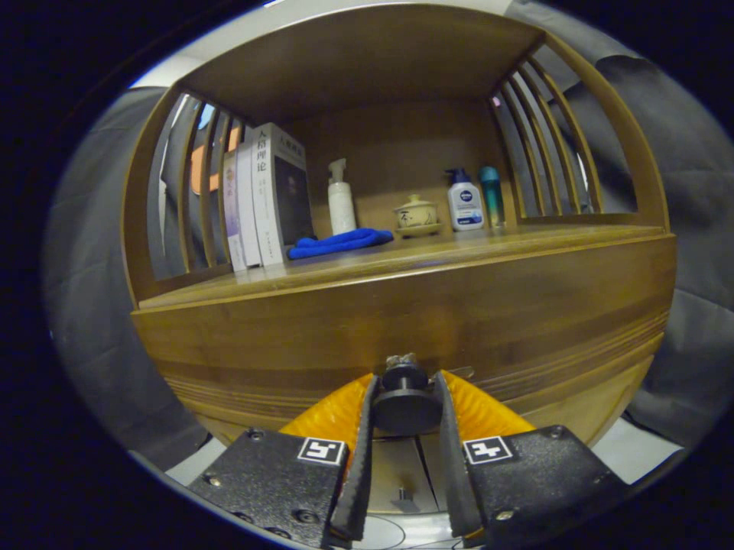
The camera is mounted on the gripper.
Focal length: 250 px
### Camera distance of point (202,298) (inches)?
5.9 inches

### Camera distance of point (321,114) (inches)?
17.0 inches

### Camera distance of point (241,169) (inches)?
12.7 inches

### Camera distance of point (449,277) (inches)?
4.7 inches

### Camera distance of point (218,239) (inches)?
13.3 inches

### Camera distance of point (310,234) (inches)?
18.4 inches

